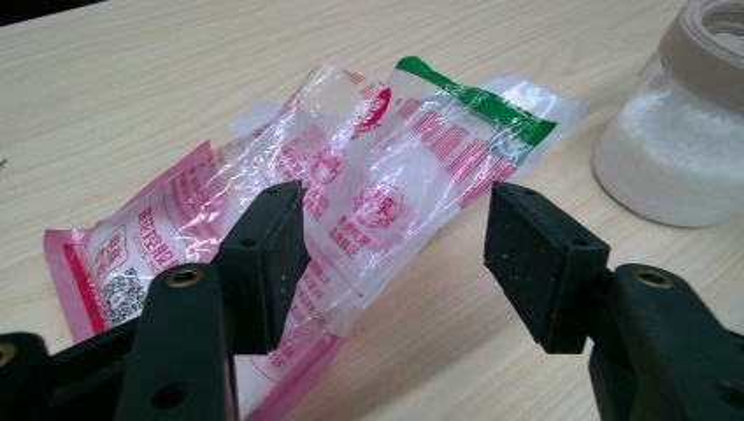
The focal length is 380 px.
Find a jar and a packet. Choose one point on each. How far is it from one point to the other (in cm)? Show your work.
Jar: pixel (674, 149), depth ≈ 18.5 cm
Packet: pixel (351, 176), depth ≈ 16.2 cm
Gap across the image ≈ 15.7 cm
Depth gap = 18.5 - 16.2 = 2.3 cm
Total distance = sqrt(gap across the image^2 + depth gap^2) = sqrt(15.7^2 + 2.3^2) = 15.9 cm
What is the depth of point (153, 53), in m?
0.331
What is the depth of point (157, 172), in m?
0.245
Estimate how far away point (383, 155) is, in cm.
16.2
